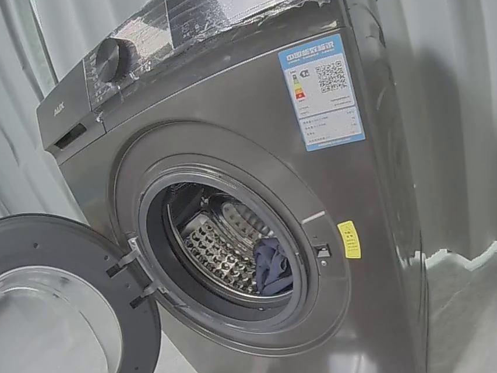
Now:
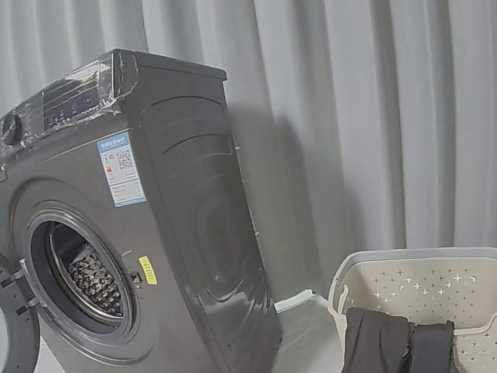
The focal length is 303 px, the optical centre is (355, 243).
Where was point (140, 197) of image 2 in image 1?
[356, 134]
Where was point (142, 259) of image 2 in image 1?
[343, 223]
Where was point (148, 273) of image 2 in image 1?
[349, 242]
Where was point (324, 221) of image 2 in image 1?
[476, 170]
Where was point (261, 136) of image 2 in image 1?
[404, 73]
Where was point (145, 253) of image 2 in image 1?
[351, 216]
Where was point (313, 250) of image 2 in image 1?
[460, 204]
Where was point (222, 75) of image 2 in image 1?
out of view
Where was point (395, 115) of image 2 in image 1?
out of view
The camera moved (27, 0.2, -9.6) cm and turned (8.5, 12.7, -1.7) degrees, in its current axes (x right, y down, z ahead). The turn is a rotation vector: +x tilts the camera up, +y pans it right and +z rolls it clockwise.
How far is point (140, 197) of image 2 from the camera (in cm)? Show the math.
In image 1: (356, 134)
Lens distortion: too large to triangulate
Depth by eye ≈ 41.2 cm
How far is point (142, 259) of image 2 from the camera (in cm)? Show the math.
In image 1: (343, 223)
Lens distortion: too large to triangulate
Depth by eye ≈ 45.6 cm
